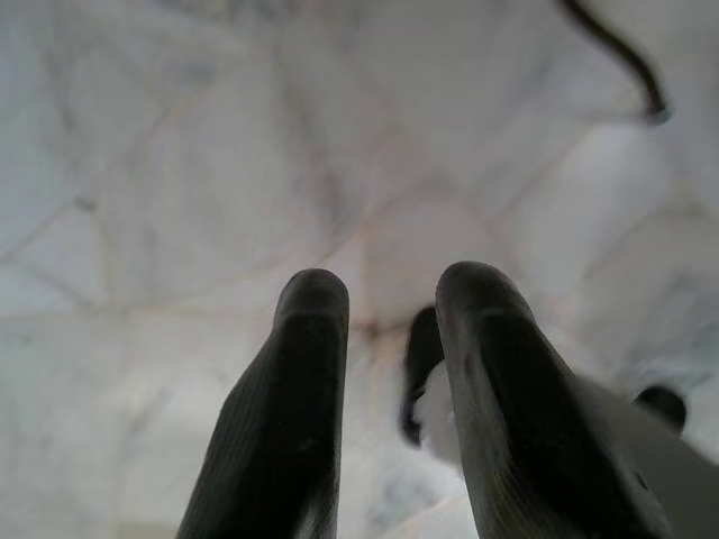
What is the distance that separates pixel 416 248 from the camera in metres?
0.65

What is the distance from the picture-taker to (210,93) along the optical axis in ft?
2.25

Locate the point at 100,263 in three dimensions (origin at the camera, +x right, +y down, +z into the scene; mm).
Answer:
(-400, -7, 682)

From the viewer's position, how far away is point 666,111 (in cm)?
64.0

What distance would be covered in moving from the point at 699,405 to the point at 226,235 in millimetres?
715

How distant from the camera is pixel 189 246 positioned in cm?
67.2

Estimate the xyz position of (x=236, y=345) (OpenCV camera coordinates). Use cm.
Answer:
(-18.7, 11.4, 66.4)

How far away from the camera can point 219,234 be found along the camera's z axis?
67.0 cm

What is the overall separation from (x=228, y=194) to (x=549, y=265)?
1.576 ft

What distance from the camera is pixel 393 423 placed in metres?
0.65

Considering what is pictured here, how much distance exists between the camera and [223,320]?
0.67 metres

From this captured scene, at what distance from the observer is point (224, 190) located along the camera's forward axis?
2.209 ft

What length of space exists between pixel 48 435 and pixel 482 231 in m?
0.72

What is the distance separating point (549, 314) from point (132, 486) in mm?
667

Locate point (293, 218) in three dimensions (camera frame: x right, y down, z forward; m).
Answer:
(-0.102, -0.073, 0.664)

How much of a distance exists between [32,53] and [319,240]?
0.63 metres

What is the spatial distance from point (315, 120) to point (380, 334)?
0.33m

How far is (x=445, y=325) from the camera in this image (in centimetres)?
9.5
